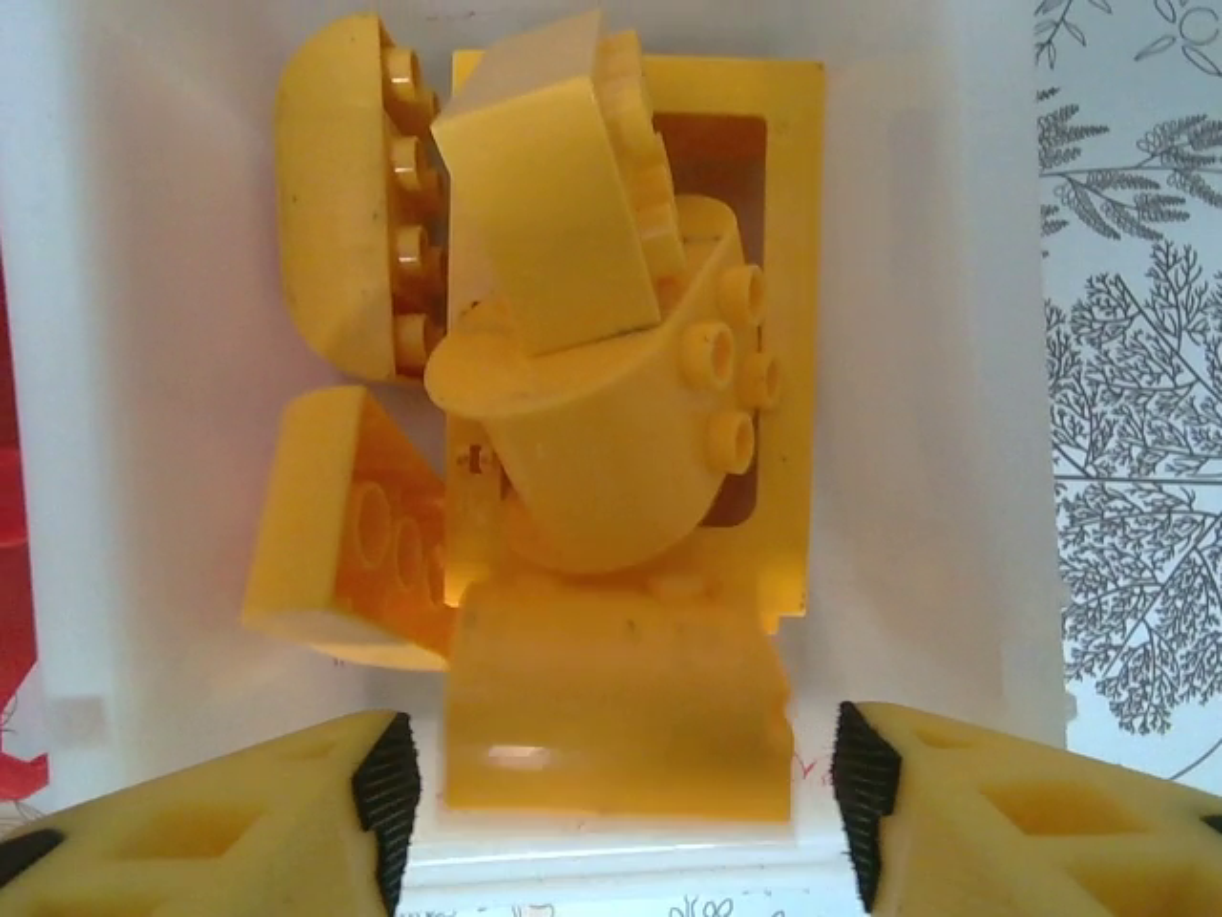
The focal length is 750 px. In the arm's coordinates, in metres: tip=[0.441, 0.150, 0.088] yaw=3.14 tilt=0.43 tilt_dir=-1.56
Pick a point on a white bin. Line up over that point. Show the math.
White bin: at (115, 381)
Going straight down, the gripper lands at: (625, 700)
Error right in the image: about -0.060 m
Error up in the image: about 0.046 m
Image right, in the arm's axes = (cos(yaw), sin(yaw)) = (cos(3.14), sin(3.14)) = (-1.000, 0.002)
Image up, in the arm's axes = (-sin(yaw), cos(yaw)) = (-0.002, -1.000)
Move = error right * image right + error up * image up = -0.060 * (-1.000, 0.002) + 0.046 * (-0.002, -1.000) = (0.060, -0.046) m
Target = tip + move = (0.441, 0.150) + (0.060, -0.046) = (0.501, 0.104) m
Distance to move = sqrt(0.060^2 + (-0.046)^2) = 0.076 m
Lined up before the move (within 0.02 m)? 0.076 >= 0.02, so no
